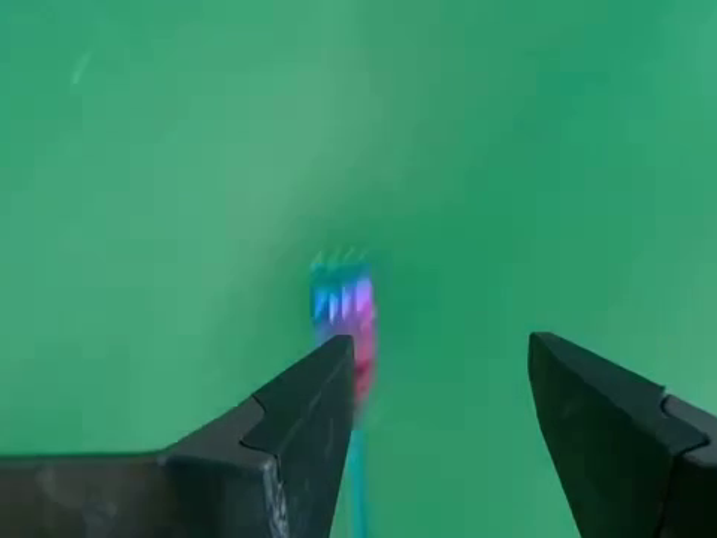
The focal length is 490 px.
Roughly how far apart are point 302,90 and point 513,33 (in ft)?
0.300

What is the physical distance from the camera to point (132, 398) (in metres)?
0.195

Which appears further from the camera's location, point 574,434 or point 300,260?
point 300,260

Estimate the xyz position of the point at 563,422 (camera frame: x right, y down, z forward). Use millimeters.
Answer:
(36, 27, 82)

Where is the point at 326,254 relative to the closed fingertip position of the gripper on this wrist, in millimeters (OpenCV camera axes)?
(-31, -26, 90)

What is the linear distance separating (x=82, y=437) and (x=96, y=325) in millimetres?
44

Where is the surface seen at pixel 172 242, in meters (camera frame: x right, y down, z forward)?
(-0.071, -0.010, 0.193)

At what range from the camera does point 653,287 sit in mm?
211

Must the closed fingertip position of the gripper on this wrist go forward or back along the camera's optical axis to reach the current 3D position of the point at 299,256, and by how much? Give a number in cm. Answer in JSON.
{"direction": "forward", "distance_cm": 8.9}

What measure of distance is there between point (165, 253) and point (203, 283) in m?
0.018

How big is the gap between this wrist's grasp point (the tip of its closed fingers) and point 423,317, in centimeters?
9.5

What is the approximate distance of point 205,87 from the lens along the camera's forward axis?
0.191 m

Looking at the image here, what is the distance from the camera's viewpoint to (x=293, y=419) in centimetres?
6.7

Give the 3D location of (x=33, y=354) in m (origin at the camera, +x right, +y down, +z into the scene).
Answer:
(-0.122, 0.033, 0.191)

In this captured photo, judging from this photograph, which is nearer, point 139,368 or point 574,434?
point 574,434

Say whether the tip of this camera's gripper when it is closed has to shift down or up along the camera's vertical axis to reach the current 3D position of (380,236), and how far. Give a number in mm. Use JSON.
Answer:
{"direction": "up", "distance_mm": 33}

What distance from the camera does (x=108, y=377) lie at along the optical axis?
194 millimetres

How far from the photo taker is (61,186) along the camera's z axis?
0.619ft

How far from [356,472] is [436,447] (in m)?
0.036

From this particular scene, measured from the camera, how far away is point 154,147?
0.625 ft

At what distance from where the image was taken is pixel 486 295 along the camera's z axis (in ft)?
0.671

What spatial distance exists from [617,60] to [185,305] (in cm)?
20.9

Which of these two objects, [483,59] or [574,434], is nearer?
[574,434]

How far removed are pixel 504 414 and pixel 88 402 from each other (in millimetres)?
169

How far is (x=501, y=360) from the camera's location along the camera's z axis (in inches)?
8.14
